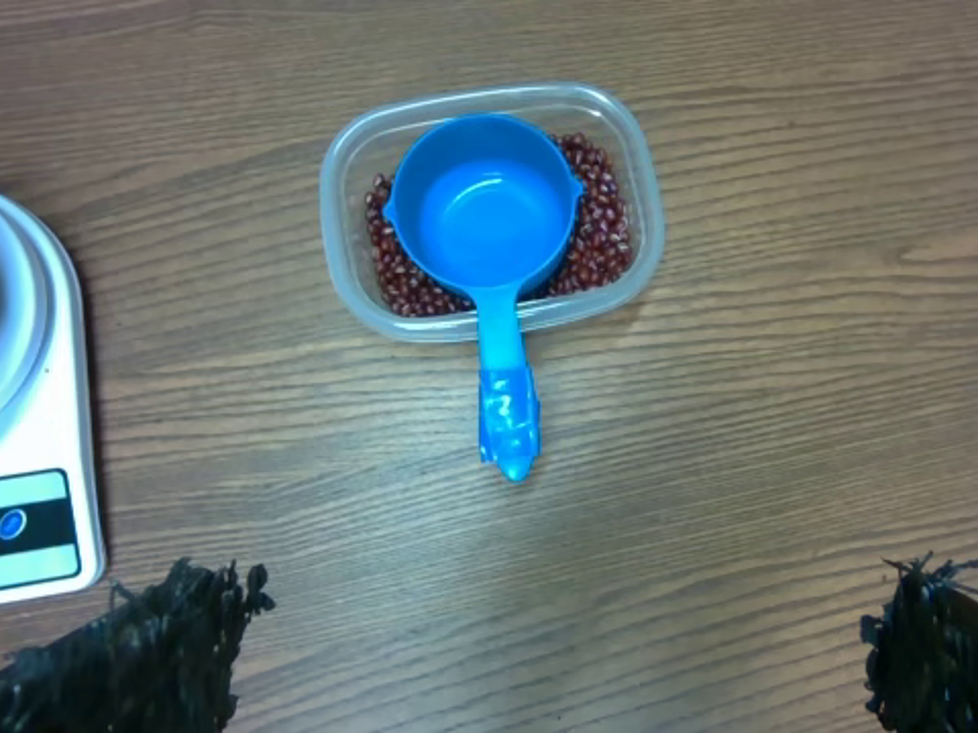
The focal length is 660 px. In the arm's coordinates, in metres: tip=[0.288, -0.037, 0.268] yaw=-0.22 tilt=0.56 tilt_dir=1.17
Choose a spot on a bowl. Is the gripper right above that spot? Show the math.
Bowl: at (567, 108)
Spot straight below the gripper: (517, 487)
Error right in the image ≈ 0.021 m
Error up in the image ≈ 0.193 m
Image right, in the arm's axes = (cos(yaw), sin(yaw)) = (cos(-0.22), sin(-0.22)) = (0.976, -0.218)
Image up, in the arm's axes = (-sin(yaw), cos(yaw)) = (0.218, 0.976)
Move = error right × image right + error up × image up = 0.021 × (0.976, -0.218) + 0.193 × (0.218, 0.976) = (0.063, 0.184) m
New position = tip + move = (0.288, -0.037) + (0.063, 0.184) = (0.351, 0.147) m
Distance to move = √(0.063² + 0.184²) = 0.194 m
Lined up (within 0.02 m)? 0.194 ≥ 0.02, so no
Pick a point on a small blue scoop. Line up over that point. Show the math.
Small blue scoop: at (481, 206)
Spot straight below the gripper: (517, 487)
Error right in the image ≈ -0.021 m
Error up in the image ≈ 0.151 m
Image right, in the arm's axes = (cos(yaw), sin(yaw)) = (cos(-0.22), sin(-0.22)) = (0.976, -0.218)
Image up, in the arm's axes = (-sin(yaw), cos(yaw)) = (0.218, 0.976)
Move = error right × image right + error up × image up = -0.021 × (0.976, -0.218) + 0.151 × (0.218, 0.976) = (0.012, 0.152) m
New position = tip + move = (0.288, -0.037) + (0.012, 0.152) = (0.300, 0.115) m
Distance to move = √(0.012² + 0.152²) = 0.152 m
Lined up before the move (within 0.02 m)? 0.152 ≥ 0.02, so no
